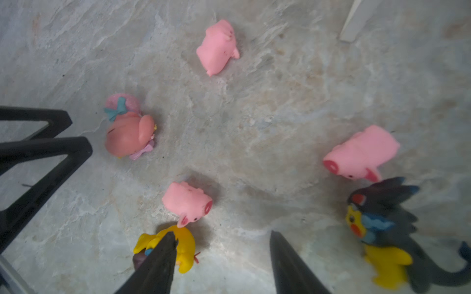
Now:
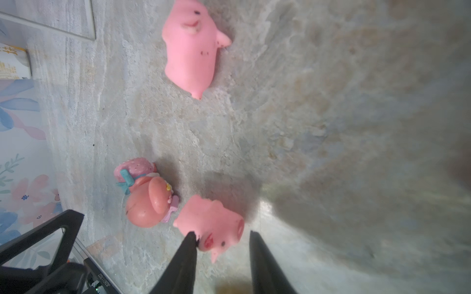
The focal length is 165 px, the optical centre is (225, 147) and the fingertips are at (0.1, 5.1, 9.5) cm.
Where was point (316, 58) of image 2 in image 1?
[276, 85]
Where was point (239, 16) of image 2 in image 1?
[248, 48]
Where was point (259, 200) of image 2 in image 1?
[223, 153]
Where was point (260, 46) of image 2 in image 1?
[253, 67]
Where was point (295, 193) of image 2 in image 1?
[246, 151]
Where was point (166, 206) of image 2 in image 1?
[147, 140]
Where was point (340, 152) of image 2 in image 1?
[275, 132]
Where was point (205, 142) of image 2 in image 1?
[198, 107]
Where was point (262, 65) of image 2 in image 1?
[251, 77]
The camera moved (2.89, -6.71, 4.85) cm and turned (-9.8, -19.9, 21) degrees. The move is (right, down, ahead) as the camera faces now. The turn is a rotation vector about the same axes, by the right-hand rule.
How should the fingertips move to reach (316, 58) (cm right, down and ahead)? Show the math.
Same point in image 1: (276, 85)
Lens distortion: small
Without the rotation = (276, 85) rotated by (9.8, 19.9, -21) degrees = (316, 5)
Shift in y = 5 - 58 = -53 px
Pixels from centre = 5 - 147 = -142 px
Depth = (focal length * move down - pixels from centre * move ahead) / shift = (165 * (-6.71) - (-142) * 4.85) / (-53) = (-1107.15 - (-688.7)) / (-53) = -418.45 / (-53) = 7.9 cm
Right of the camera: about 4.4 cm
Down from the camera: about -4.0 cm
Offset = (right, down, depth) - fingertips = (4.4, -4.0, 7.9) - (0.1, 5.1, 9.5) = (4.3, -9.1, -1.6) cm
Between the fingers? no
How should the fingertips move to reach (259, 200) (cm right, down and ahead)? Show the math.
Same point in image 1: (223, 153)
Lens distortion: small
Without the rotation = (223, 153) rotated by (9.8, 19.9, -21) degrees = (279, 114)
Shift in y = 114 - 200 = -86 px
Pixels from centre = 114 - 147 = -33 px
Depth = (focal length * move down - pixels from centre * move ahead) / shift = (165 * (-6.71) - (-33) * 4.85) / (-86) = (-1107.15 - (-160.05)) / (-86) = -947.1 / (-86) = 11.0 cm
Right of the camera: about 2.3 cm
Down from the camera: about 3.3 cm
Offset = (right, down, depth) - fingertips = (2.3, 3.3, 11.0) - (0.1, 5.1, 9.5) = (2.2, -1.8, 1.5) cm
Between the fingers? no
